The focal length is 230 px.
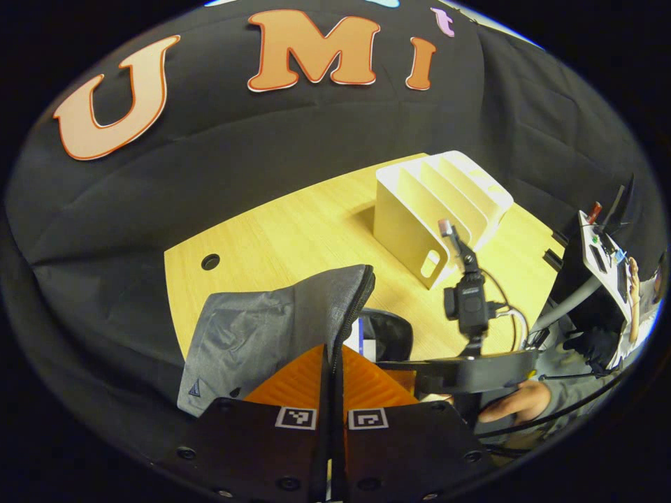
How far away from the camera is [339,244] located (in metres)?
0.559

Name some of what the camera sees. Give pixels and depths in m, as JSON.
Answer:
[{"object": "white bookshelf", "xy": [436, 209], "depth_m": 0.460}, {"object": "light wooden table", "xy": [296, 230], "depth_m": 0.597}, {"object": "grey schoolbag", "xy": [265, 328], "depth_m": 0.369}]

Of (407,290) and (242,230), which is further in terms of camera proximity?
(242,230)

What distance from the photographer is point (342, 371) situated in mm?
102

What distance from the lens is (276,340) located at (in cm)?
35.6

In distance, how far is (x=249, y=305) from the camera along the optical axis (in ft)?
1.317

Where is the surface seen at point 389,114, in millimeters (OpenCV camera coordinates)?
(188, -530, 615)

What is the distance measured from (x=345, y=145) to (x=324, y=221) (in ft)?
1.061

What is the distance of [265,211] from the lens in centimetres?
66.5

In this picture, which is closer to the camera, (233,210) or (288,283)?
(288,283)

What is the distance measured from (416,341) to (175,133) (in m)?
0.739

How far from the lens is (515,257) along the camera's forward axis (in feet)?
1.656

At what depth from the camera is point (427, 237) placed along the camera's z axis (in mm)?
383

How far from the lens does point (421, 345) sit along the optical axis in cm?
36.8

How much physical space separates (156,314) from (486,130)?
5.234 feet

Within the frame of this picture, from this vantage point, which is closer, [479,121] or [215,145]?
[215,145]

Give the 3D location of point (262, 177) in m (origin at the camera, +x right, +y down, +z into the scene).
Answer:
(-0.216, -0.254, 0.610)

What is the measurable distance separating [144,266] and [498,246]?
111.3cm
